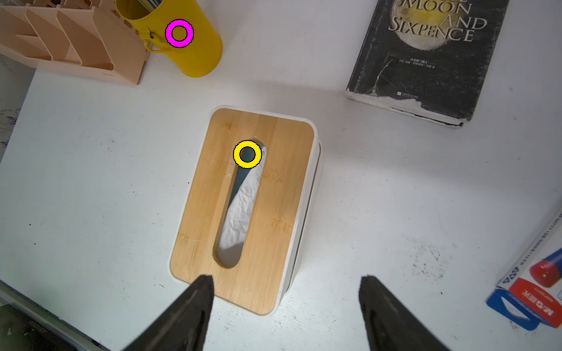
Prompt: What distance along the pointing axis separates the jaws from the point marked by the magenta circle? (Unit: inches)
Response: 10.3

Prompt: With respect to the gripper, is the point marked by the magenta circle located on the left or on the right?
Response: left

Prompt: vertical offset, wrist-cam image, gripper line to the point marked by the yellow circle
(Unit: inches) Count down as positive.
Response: -0.5

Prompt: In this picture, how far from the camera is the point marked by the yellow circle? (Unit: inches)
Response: 8.2

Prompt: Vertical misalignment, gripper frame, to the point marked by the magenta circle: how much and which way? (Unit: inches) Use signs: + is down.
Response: -5.1

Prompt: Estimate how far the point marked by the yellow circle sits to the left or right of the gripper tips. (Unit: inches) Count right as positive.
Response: -1.5

